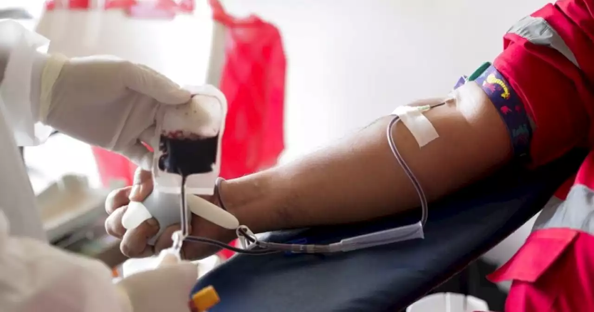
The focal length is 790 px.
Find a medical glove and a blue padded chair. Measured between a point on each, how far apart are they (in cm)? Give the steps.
Medical glove: at (107, 103), depth ≈ 81.1 cm
Blue padded chair: at (393, 261), depth ≈ 80.7 cm
Difference in the image plane ≈ 33.4 cm
Depth difference = 81.1 - 80.7 = 0.4 cm
Straight-line distance = sqrt(difference in the image plane^2 + depth difference^2) = sqrt(33.4^2 + 0.4^2) = 33.4 cm
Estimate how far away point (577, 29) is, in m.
0.899
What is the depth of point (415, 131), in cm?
90.2
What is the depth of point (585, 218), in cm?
79.6
